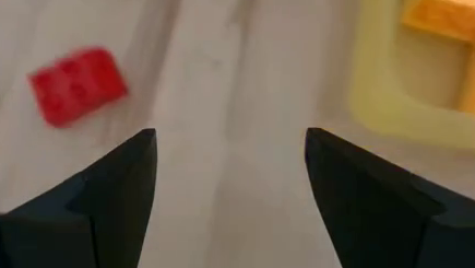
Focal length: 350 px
the red block seen at (76, 84) - width (mm): 46
range the red block seen at (76, 84) to the yellow block seen at (458, 3) (mm): 207
depth to the yellow bin (mm): 205
